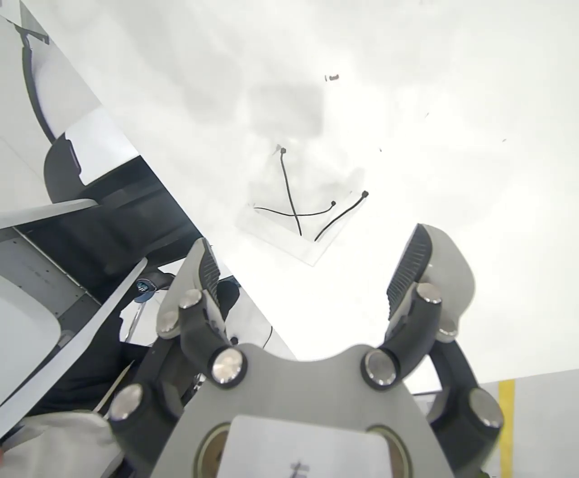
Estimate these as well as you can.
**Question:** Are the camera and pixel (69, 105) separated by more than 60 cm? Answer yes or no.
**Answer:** yes

